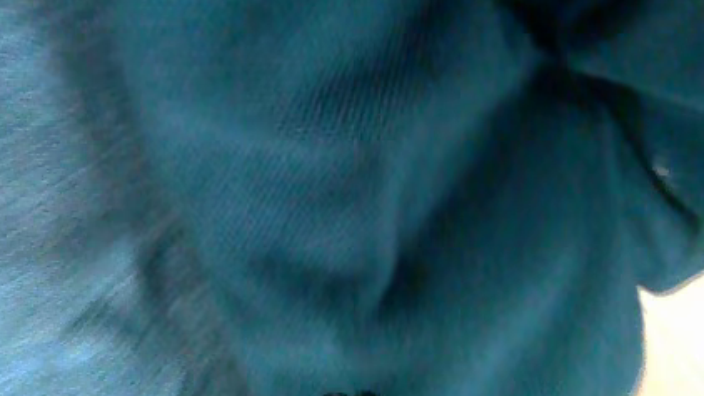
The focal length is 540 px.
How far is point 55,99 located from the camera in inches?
4.72

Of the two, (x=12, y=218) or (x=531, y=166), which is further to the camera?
(x=531, y=166)

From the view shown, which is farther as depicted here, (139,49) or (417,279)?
(417,279)

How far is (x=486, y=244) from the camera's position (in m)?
0.142

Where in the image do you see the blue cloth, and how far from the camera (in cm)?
(319,177), 12.7 cm

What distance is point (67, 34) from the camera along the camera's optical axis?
0.117 meters

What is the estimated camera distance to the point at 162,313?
14.5 cm

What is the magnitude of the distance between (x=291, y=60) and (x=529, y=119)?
67 millimetres

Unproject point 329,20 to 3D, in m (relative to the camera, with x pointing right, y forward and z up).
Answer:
(-0.005, 0.119, 0.038)

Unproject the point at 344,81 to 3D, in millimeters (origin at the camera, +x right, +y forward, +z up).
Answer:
(-2, 123, 26)

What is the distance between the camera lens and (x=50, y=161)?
0.123 meters

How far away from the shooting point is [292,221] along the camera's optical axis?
13.0cm

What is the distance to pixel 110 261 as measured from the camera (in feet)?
0.441

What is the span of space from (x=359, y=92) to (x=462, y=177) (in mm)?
38

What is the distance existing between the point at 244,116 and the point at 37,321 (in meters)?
0.072

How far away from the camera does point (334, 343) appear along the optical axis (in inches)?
5.33

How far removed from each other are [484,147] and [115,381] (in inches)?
4.58

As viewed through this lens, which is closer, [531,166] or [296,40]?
[296,40]
